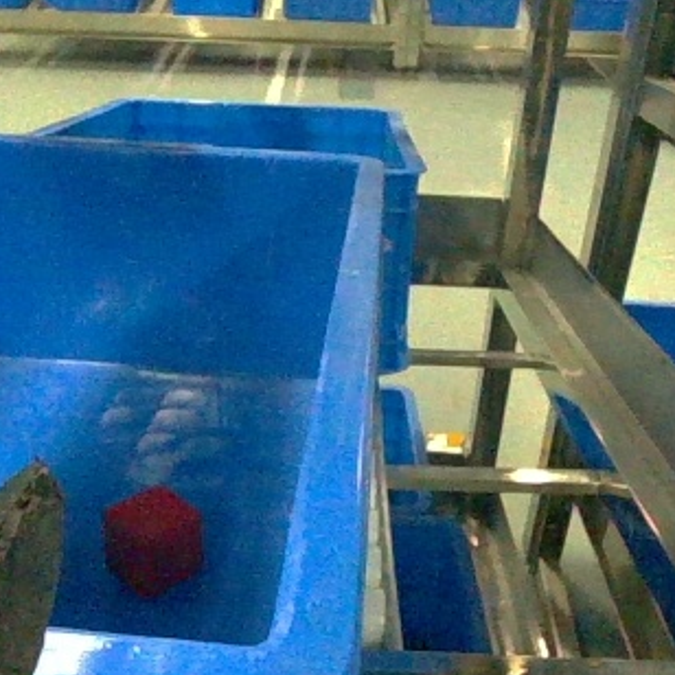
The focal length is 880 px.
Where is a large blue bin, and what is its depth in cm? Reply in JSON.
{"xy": [112, 349], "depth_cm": 65.3}
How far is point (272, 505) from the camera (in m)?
0.507
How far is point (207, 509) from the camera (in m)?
0.500
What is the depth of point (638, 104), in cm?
93.8
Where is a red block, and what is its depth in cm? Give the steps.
Pixel: (156, 524)
Opposite edges: (106, 562), (201, 522)
Span in pixels = √((201 − 106)² + (562 − 522)²) = 103 px
True span ≈ 5.3 cm
Distance = focal length × true span ÷ span in pixels = 880 × 5.3 ÷ 103 = 45.3 cm
